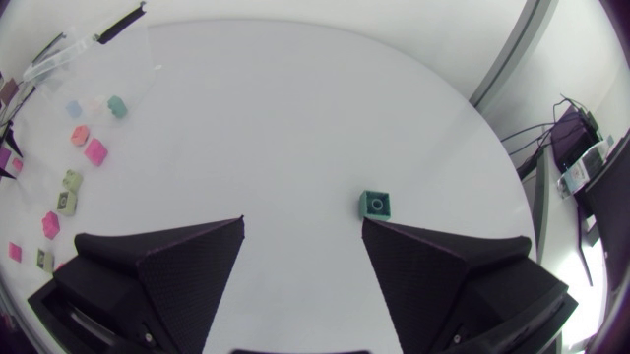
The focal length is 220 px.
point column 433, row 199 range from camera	28 cm
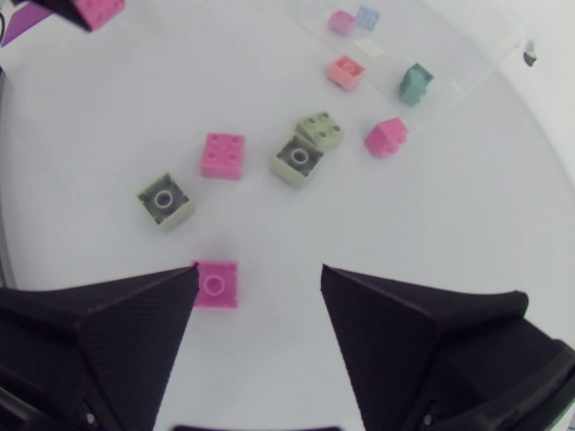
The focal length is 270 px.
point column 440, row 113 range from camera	30 cm
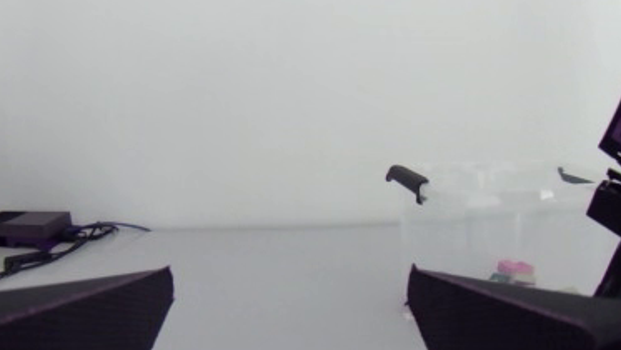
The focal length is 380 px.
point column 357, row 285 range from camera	53 cm
